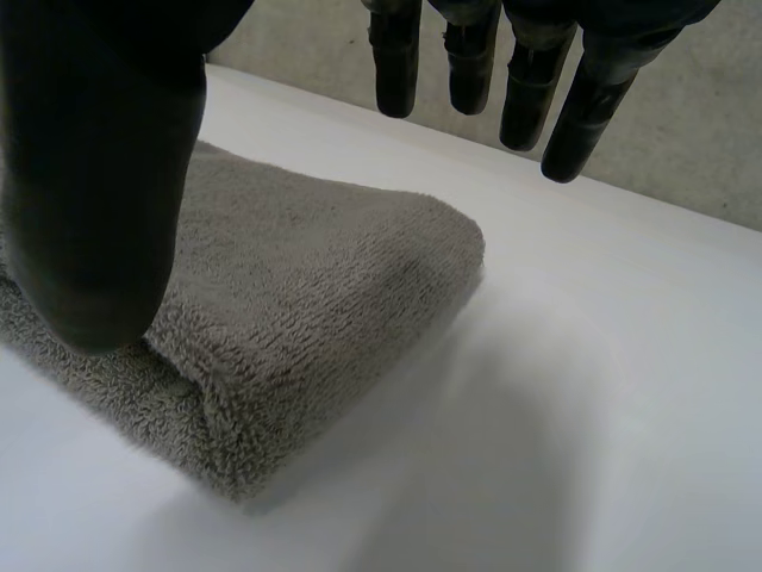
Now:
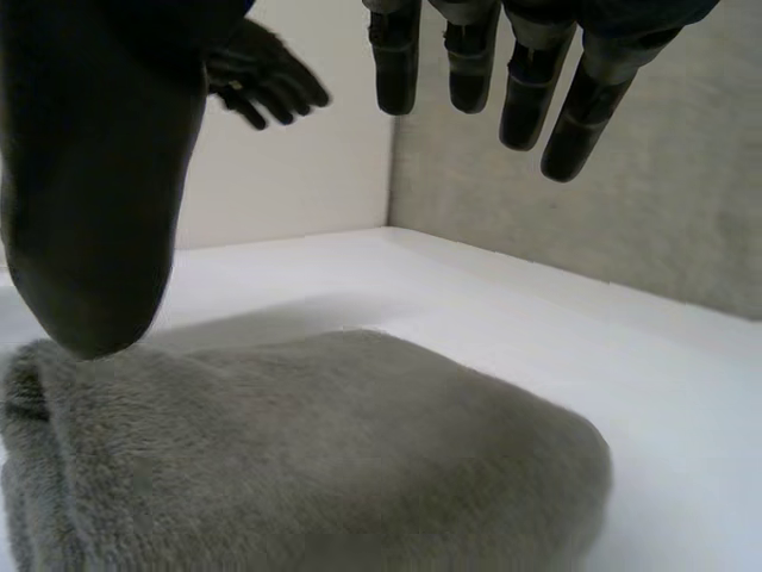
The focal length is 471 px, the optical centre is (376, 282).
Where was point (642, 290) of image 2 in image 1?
[417, 123]
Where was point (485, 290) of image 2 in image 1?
[276, 109]
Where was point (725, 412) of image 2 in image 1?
[420, 181]
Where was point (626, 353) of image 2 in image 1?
[372, 151]
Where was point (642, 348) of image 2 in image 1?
[386, 150]
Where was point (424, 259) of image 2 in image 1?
[229, 86]
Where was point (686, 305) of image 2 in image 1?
[445, 134]
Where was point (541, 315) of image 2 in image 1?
[316, 126]
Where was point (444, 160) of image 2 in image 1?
out of view
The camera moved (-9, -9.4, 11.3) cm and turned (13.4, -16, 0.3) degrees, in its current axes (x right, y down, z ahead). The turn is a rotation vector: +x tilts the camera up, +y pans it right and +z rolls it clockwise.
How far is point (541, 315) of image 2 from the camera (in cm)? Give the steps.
Match in image 1: (316, 126)
Lens distortion: small
With the camera's turn undone = (316, 126) rotated by (-13.4, 16, -0.3) degrees = (448, 242)
Parallax in x = 448 - 541 = -93 px
Pixels from centre = 448 - 376 = 72 px
Depth = (focal length * move right - pixels from centre * move ahead) / parallax = (471 * (-9) - 72 * 11.3) / (-93) = (-4239 - 813.6) / (-93) = -5052.6 / (-93) = 54.3 cm
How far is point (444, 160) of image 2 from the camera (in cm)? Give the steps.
Match in image 1: out of view, so can't triangulate
Depth by eye ≈ 88.4 cm
